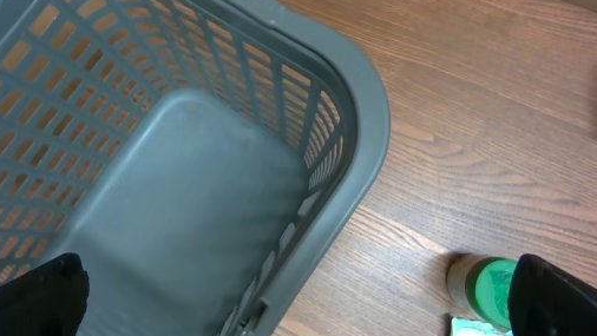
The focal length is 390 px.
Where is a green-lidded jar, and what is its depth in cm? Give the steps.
Position in the image: (479, 277)
Edges: (477, 316), (483, 256)
Apparent size = sqrt((483 - 477)**2 + (316 - 256)**2) = 60 px
True size ~ 5.9 cm
Depth = focal length * true size / apparent size = 390 * 5.9 / 60 = 38.4 cm
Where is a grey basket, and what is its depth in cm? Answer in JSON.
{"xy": [145, 118], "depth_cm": 50.3}
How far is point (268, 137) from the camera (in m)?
0.488
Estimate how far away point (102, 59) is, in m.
0.384
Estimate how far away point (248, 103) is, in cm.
43.5
